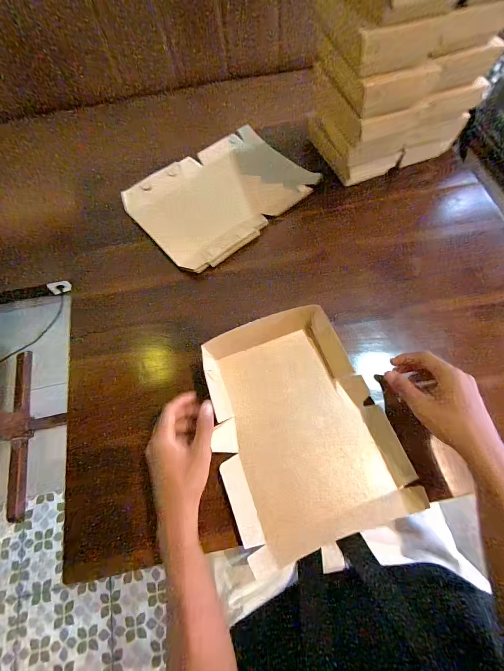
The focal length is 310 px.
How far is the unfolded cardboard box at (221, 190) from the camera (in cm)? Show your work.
Edges: (153, 241), (278, 151)
Real size ≈ 30.0 cm
Size in the image = sqrt((278 - 153)^2 + (241 - 151)^2) = 154 px
Depth = focal length * real size / size in the image = 310 * 30.0 / 154 = 60.4 cm
